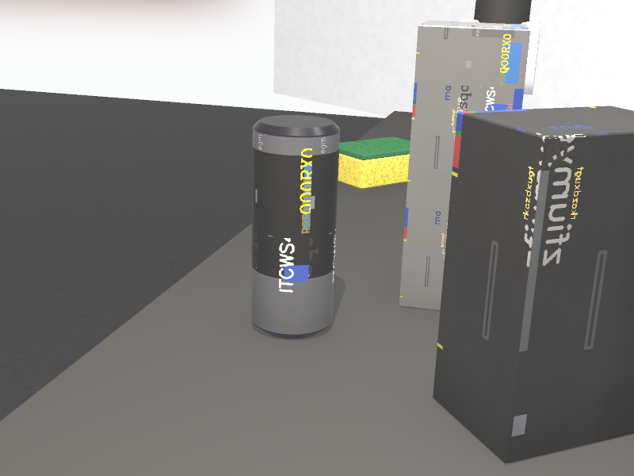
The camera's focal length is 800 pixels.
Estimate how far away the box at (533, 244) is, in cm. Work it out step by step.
True span ≈ 16.9 cm
Edge pixels: (533, 109), (533, 457)
Apparent span = 457 - 109 = 348 px
Distance from the camera = focal length · true span / apparent span = 800 · 16.9 / 348 = 38.9 cm
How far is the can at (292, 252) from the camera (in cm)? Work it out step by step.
True span ≈ 13.8 cm
Edge pixels: (291, 338), (296, 115)
Apparent span = √((296 - 291)² + (338 - 115)²) = 223 px
Distance from the camera = focal length · true span / apparent span = 800 · 13.8 / 223 = 49.5 cm
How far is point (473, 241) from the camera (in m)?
0.388
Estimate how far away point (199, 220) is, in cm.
289.6
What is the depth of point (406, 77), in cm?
505.6
